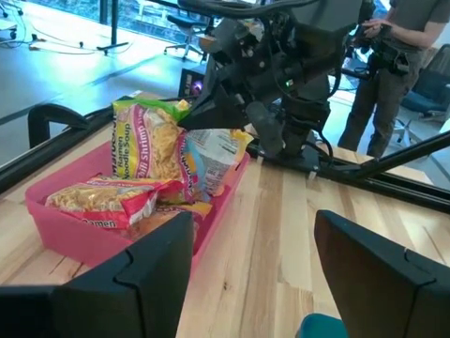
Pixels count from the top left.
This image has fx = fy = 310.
(1) The gripper must shift which way to line up with the ramen packet seen at (156, 154), left or right? Reply in plain English.
Solution: From what I can see, left.
(2) The red tray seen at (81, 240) closer than 60 cm to the fingertips? Answer yes or no.
Solution: Yes
(3) Determine if the end effector, advanced 61 cm along its pointing direction, would still be short of the ramen packet seen at (156, 154). Answer yes or no.
Solution: No
